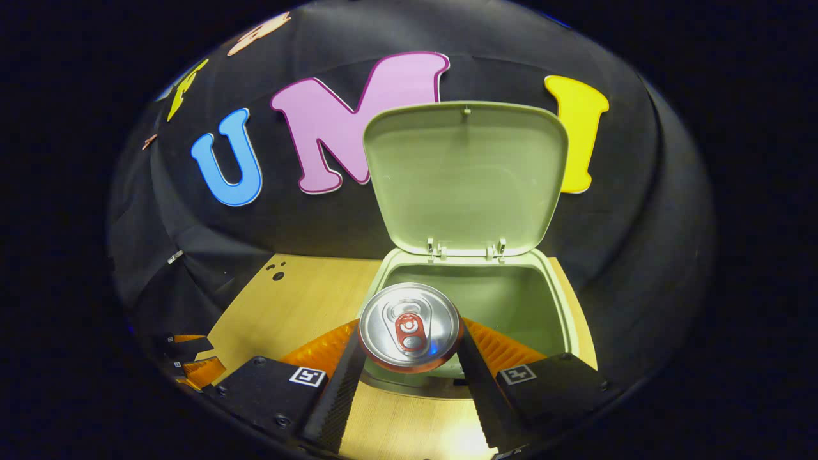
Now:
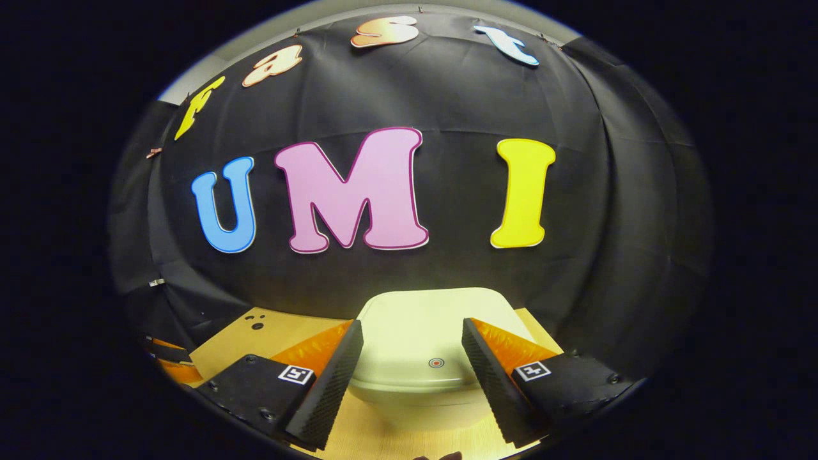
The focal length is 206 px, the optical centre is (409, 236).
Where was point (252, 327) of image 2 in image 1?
[273, 278]
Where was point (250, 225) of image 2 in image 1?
[255, 174]
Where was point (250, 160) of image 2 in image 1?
[245, 110]
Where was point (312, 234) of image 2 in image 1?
[322, 173]
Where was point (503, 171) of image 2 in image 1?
[552, 106]
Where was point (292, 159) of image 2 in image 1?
[290, 99]
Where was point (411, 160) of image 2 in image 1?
[437, 84]
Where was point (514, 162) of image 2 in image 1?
[565, 100]
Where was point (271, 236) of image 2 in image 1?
[278, 180]
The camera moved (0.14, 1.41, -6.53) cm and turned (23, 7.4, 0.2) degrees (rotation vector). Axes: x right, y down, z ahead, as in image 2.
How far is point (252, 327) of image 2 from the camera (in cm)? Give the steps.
Same point in image 1: (273, 278)
Lens distortion: too large to triangulate
Depth ≈ 52.1 cm
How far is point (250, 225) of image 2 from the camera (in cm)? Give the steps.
Same point in image 1: (255, 174)
Lens distortion: too large to triangulate
Depth ≈ 43.5 cm
